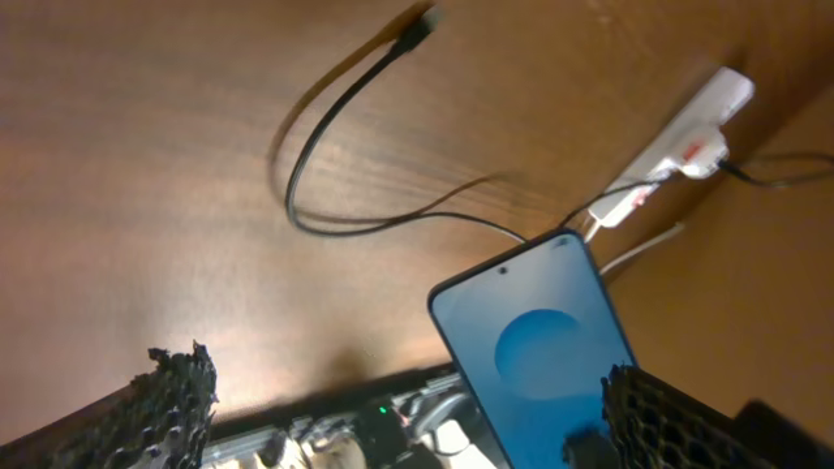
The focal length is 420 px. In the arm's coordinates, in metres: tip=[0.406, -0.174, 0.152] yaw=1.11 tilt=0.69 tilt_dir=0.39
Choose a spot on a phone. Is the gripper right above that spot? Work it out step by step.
Phone: pixel (523, 312)
Spot straight below the gripper: (220, 62)
Gap right in the image ~ 0.072 m
Gap up in the image ~ -0.070 m
Image right, in the arm's axes = (cos(yaw), sin(yaw)) = (cos(1.11), sin(1.11)) = (0.445, 0.896)
Image up, in the arm's axes = (-sin(yaw), cos(yaw)) = (-0.896, 0.445)
Move = gap right * image right + gap up * image up = 0.072 * (0.445, 0.896) + (-0.070) * (-0.896, 0.445) = (0.095, 0.033) m
Goal = tip + move = (0.406, -0.174) + (0.095, 0.033) = (0.501, -0.141) m
Length of the move = sqrt(0.095**2 + 0.033**2) = 0.101 m
Lined up (within 0.02 m)? 0.101 >= 0.02, so no
